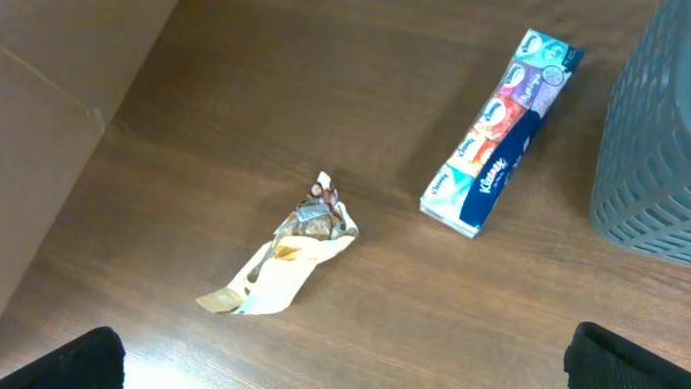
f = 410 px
Question: Roughly how far is the point at (x=293, y=315) from the point at (x=428, y=145) in the actual scene? No need to be exact. Spell it out.
Answer: Eleven inches.

Question: Quick sanity check: the point at (x=428, y=145) more than 10 inches out from the camera?
Answer: Yes.

Question: What is the distance between the camera and the point at (x=184, y=104)? No need to be exact. Spell it out.
Answer: Twenty-five inches.

Question: How far from the camera would you say the point at (x=293, y=315) is? No need to be exact. Spell it out.
Answer: Nineteen inches.

Question: Checking: how far is the point at (x=525, y=8) from my camera right now? No need to be exact. Spell it out.
Answer: Twenty-three inches.

